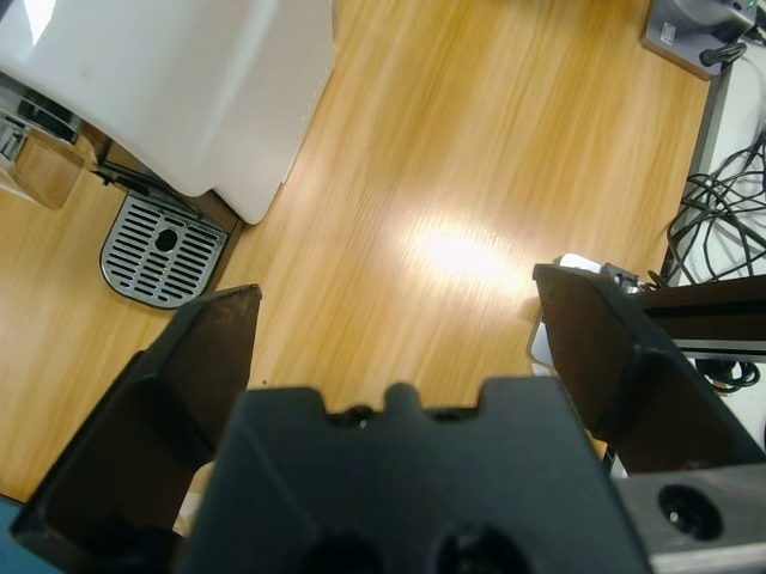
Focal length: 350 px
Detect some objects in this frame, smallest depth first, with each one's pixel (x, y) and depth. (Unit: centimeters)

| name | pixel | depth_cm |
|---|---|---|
| white coffee machine | [200, 110] | 17.4 |
| black cable | [718, 199] | 36.7 |
| black cable | [727, 54] | 37.0 |
| gray metal device | [681, 31] | 37.2 |

